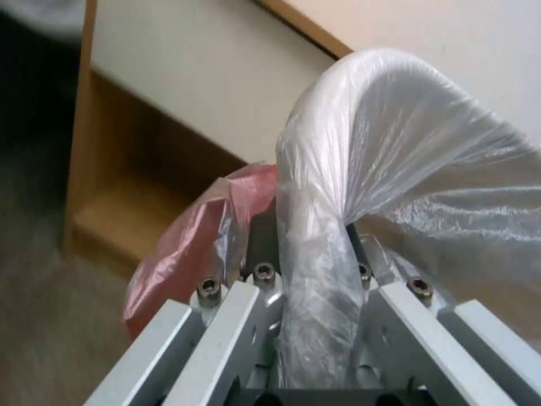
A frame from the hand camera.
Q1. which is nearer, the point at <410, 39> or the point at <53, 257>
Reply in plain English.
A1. The point at <53, 257>, by the look of it.

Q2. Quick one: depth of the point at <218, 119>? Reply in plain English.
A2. 369 mm from the camera.

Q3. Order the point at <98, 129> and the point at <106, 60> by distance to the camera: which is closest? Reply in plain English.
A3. The point at <106, 60> is in front.

